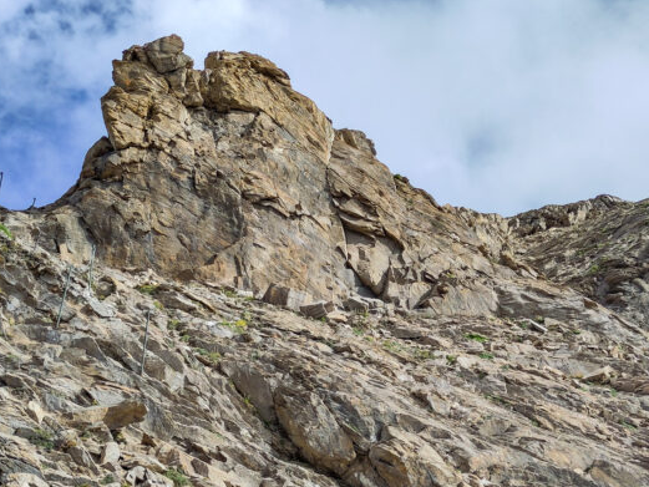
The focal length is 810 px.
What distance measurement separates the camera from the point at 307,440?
1838 cm

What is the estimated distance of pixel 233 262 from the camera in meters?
29.5

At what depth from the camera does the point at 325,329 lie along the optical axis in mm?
26316

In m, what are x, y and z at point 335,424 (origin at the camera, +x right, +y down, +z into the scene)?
(0.27, 4.16, 18.67)

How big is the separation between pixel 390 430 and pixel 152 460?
19.6ft

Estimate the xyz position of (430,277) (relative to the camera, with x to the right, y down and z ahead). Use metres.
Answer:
(4.81, 1.52, 36.43)

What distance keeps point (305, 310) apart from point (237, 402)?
9223mm

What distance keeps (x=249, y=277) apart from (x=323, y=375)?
990cm

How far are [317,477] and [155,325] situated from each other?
20.8ft

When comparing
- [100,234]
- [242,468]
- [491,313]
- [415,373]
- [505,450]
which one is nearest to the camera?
[242,468]

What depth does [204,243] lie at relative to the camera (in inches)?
1165

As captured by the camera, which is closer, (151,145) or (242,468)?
(242,468)

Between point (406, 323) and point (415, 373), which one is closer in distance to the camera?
point (415, 373)

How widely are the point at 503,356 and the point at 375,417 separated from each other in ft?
32.9

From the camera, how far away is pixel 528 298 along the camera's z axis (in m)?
37.0

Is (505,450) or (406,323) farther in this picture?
(406,323)

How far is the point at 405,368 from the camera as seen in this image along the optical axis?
23.9 metres

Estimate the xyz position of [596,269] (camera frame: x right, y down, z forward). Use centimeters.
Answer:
(1500, 144, 4392)

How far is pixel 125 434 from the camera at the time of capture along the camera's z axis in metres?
15.7

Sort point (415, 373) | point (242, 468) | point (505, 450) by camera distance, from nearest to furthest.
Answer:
point (242, 468) < point (505, 450) < point (415, 373)

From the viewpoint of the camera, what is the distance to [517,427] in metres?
21.1

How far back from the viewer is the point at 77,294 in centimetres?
2019

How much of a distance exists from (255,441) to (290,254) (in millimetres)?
13958
